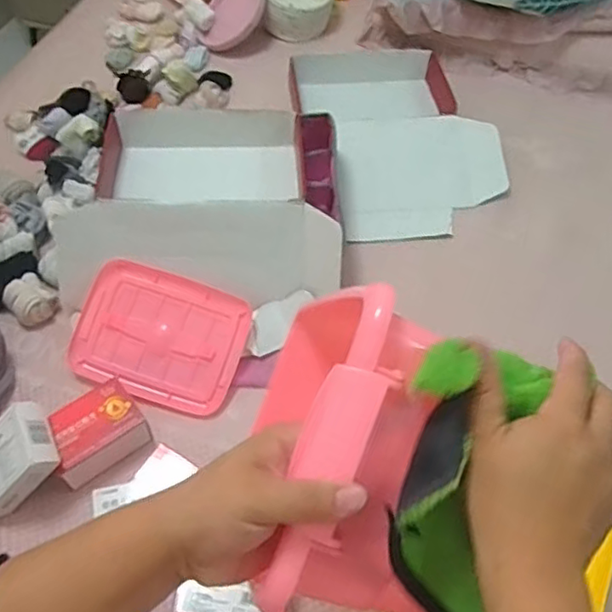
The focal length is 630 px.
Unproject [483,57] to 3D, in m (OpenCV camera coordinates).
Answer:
(0.444, -0.621, 1.574)

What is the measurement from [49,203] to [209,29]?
2.356ft

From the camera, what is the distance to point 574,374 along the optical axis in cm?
36.4

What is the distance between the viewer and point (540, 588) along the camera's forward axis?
29.9 cm

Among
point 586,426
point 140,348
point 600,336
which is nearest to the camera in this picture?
point 586,426

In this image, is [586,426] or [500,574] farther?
[586,426]

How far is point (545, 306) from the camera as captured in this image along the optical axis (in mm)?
1198

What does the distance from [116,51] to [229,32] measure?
29.1 centimetres

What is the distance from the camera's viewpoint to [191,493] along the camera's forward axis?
325 millimetres

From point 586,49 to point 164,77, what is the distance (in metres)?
1.020

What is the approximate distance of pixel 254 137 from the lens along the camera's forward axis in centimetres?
120.7

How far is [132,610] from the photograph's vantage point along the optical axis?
0.326 metres

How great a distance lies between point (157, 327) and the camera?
104.1cm

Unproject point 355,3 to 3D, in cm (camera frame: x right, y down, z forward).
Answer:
(14.0, -85.6, 176.7)

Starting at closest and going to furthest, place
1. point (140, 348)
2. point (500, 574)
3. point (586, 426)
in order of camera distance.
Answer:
point (500, 574) → point (586, 426) → point (140, 348)

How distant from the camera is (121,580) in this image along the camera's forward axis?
0.317 m

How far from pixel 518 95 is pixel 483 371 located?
1.421 metres

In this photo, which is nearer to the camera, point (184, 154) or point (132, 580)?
point (132, 580)

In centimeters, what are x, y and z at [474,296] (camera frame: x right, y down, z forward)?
(31.6, -1.8, 119.5)

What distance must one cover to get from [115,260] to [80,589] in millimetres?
784

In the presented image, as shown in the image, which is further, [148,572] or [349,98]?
[349,98]

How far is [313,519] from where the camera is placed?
308mm

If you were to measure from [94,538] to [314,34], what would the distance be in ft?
5.273
